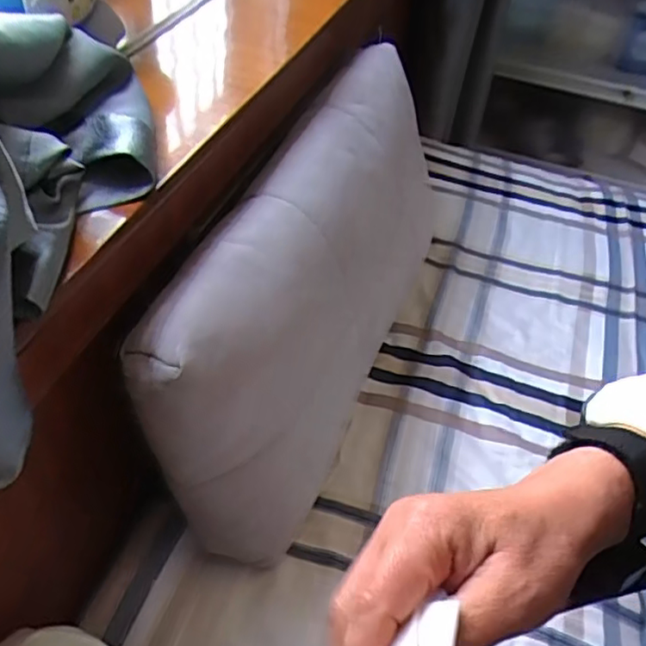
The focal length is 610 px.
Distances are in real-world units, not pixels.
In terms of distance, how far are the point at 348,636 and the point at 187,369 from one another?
1.073 ft

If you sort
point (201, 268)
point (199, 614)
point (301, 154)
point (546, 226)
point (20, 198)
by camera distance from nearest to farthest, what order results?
point (20, 198)
point (201, 268)
point (199, 614)
point (301, 154)
point (546, 226)

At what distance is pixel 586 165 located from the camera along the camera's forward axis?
2326 mm

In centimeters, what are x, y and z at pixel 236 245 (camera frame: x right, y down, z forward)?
(-9.0, -8.1, 62.9)

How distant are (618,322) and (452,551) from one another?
3.175 ft

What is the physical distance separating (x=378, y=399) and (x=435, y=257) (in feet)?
1.227

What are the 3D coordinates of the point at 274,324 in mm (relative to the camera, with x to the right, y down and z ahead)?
(-50, 1, 629)

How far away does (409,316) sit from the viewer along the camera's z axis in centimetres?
105.0

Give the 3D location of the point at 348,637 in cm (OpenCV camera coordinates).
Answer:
(1.0, 12.5, 24.1)

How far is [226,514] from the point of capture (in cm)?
65.5

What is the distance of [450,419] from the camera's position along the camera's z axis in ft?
3.004

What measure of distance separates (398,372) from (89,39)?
0.630m

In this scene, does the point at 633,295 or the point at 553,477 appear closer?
the point at 553,477

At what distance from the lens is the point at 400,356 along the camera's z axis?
3.309 feet

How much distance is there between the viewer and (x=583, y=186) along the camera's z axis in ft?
4.814

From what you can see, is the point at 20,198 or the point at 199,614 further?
the point at 199,614

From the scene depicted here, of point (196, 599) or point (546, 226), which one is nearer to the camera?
point (196, 599)

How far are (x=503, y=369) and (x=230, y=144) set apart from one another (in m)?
0.612

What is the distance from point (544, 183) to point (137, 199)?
1226mm

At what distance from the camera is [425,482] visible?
85.0 cm

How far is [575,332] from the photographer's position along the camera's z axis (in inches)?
41.53

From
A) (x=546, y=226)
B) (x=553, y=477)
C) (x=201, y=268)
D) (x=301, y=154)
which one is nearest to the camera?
(x=553, y=477)

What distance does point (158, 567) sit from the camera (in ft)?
2.346
